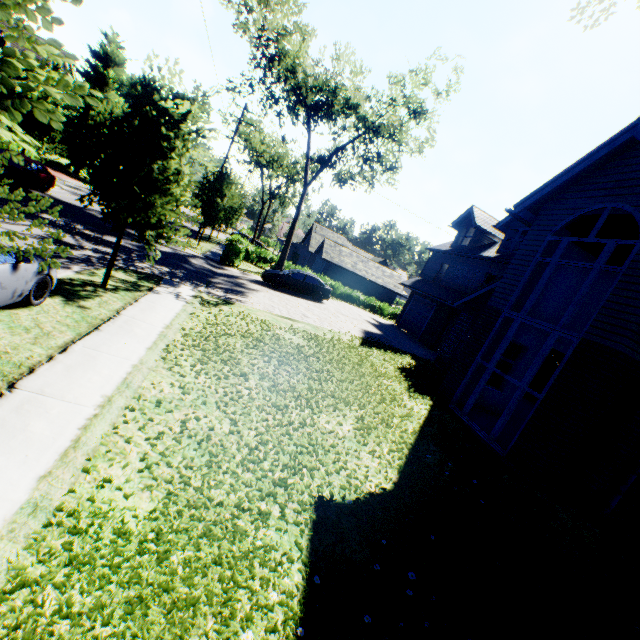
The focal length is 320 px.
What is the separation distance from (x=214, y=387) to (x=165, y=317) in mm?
3558

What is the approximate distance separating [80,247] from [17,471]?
1164cm

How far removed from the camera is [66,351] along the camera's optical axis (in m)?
5.99

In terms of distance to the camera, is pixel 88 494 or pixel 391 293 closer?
pixel 88 494

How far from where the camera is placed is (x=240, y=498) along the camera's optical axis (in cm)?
455

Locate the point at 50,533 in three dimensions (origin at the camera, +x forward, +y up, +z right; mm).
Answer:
(3279, -2188, -2762)

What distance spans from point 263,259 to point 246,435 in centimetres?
2772

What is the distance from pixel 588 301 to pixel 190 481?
1443 cm

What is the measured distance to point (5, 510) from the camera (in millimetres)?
3209

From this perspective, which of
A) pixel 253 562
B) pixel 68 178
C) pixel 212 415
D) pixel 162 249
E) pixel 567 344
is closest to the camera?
pixel 253 562

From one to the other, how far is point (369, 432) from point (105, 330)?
6.51 m

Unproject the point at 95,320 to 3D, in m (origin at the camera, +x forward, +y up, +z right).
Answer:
(7.53, -0.01, -5.28)

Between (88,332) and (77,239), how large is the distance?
8.96 metres

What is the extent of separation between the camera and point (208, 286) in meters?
15.6

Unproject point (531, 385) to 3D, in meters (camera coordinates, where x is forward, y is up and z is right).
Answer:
(21.61, -4.42, 14.28)

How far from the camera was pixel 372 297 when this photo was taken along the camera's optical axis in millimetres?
39438

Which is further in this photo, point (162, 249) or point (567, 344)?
point (162, 249)

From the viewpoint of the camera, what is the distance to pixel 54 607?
9.12 feet

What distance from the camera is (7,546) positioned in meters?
2.95

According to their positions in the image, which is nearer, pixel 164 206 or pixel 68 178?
pixel 164 206

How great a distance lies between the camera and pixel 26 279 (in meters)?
6.33

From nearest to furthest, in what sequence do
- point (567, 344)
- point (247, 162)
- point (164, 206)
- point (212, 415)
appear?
1. point (212, 415)
2. point (164, 206)
3. point (567, 344)
4. point (247, 162)

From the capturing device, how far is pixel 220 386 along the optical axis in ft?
24.1
